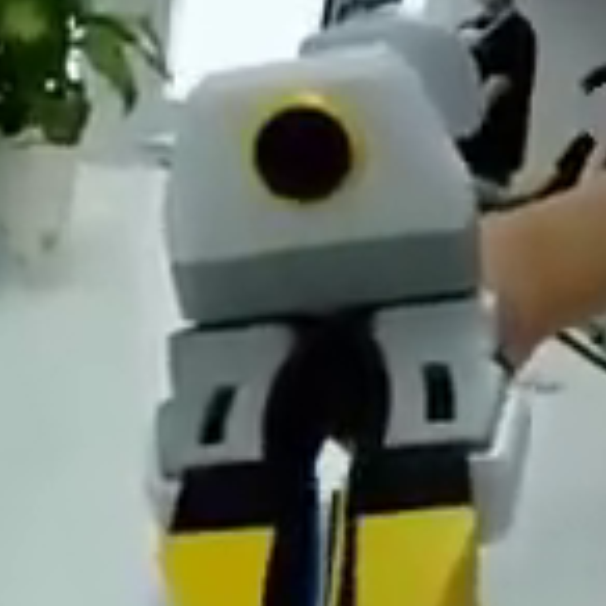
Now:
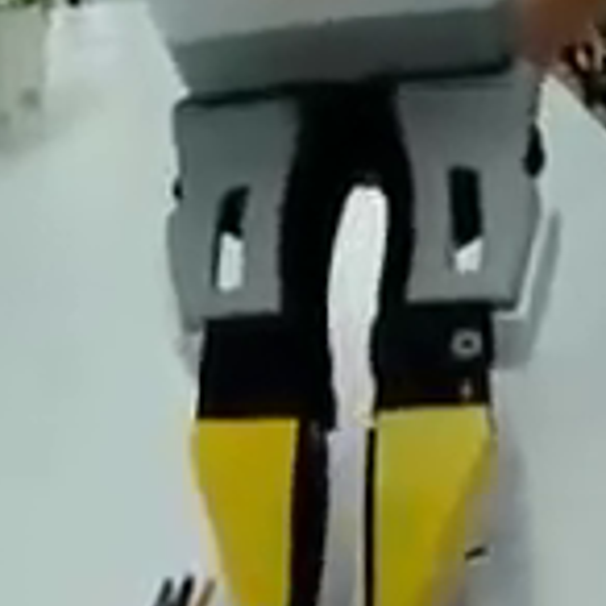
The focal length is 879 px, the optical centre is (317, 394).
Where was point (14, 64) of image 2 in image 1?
[38, 203]
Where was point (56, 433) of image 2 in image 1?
[127, 588]
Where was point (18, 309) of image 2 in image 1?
[61, 452]
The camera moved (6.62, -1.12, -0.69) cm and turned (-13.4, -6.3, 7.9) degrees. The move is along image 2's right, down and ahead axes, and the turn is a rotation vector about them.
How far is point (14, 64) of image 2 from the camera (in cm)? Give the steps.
In image 1: (38, 203)
Lens distortion: too large to triangulate
Depth ≈ 66.2 cm
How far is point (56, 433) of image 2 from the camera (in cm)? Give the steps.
In image 1: (127, 588)
Lens distortion: too large to triangulate
Depth ≈ 30.3 cm
